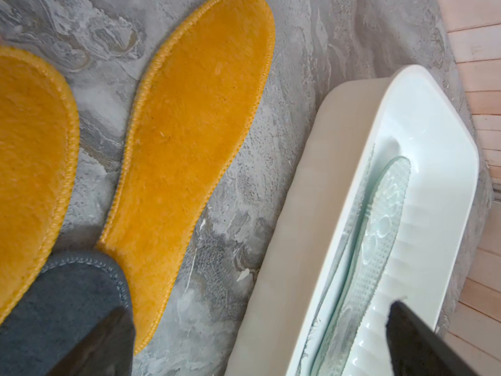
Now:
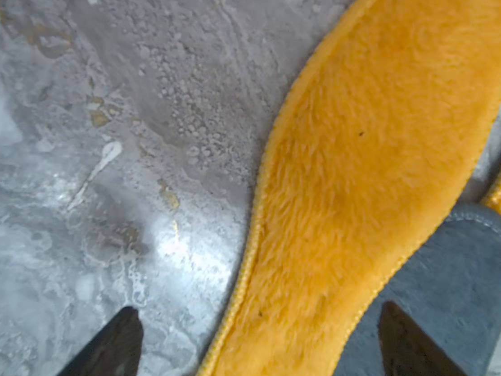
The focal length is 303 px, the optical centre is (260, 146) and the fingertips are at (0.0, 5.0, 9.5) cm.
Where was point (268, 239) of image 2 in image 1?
out of view
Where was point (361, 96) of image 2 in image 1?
out of view
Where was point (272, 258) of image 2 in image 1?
out of view
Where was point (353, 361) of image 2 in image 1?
out of view
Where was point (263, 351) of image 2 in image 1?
out of view
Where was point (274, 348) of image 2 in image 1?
out of view
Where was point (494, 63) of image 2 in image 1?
[52, 143]
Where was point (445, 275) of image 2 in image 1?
[59, 313]
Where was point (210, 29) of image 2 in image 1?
out of view
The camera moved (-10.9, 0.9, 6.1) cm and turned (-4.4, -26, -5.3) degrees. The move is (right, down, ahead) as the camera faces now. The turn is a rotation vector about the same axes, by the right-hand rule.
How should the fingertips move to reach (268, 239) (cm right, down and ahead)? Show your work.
Match in image 1: out of view, so can't triangulate
Estimated depth ≈ 11.2 cm
Right of the camera ≈ 0.3 cm
Down from the camera ≈ 3.2 cm
From the fingertips = (right, down, depth) - fingertips = (0.3, 3.2, 11.2) - (0.0, 5.0, 9.5) = (0.3, -1.8, 1.7) cm
Is that point where the fingertips would close? no
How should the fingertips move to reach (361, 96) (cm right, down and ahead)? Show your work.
Match in image 1: out of view, so can't triangulate
Estimated depth ≈ 10.5 cm
Right of the camera = (x - centre x) × depth / focal length = (361 - 260) × 10.5 / 303 = 3.5 cm
Down from the camera = (y - centre y) × depth / focal length = (96 - 146) × 10.5 / 303 = -1.7 cm
From the fingertips = (right, down, depth) - fingertips = (3.5, -1.7, 10.5) - (0.0, 5.0, 9.5) = (3.5, -6.7, 1.0) cm
Is that point where the fingertips would close? no
